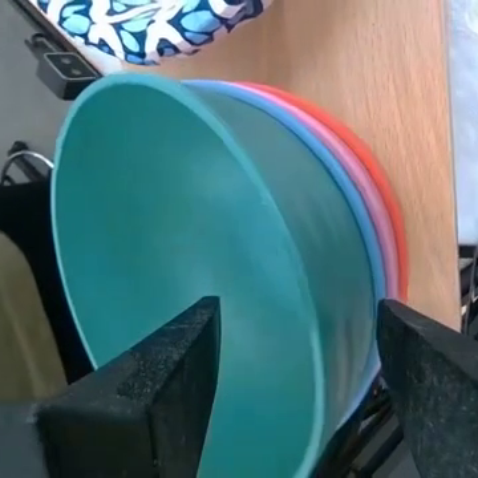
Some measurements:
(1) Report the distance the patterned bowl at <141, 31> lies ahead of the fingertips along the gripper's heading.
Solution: 0.117 m.
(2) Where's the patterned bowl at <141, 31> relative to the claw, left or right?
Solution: Left.
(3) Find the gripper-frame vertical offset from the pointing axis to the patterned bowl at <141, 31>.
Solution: 0.077 m up.
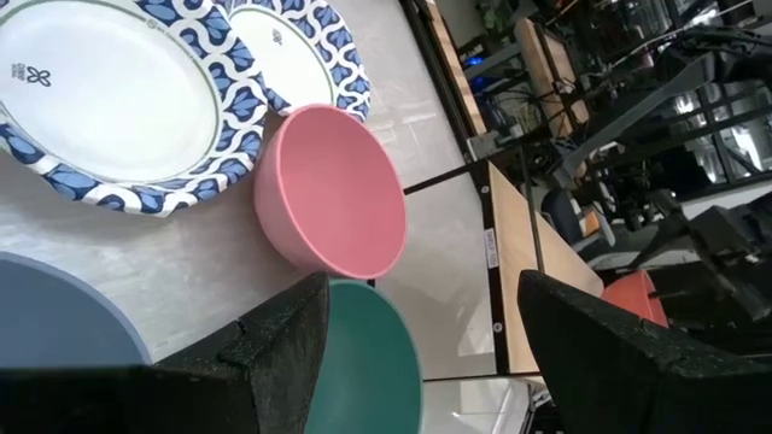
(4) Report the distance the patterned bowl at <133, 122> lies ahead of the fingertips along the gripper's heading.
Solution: 0.191 m.
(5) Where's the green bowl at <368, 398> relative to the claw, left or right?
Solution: Left.
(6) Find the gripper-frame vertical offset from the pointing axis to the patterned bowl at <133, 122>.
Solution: 0.027 m up.
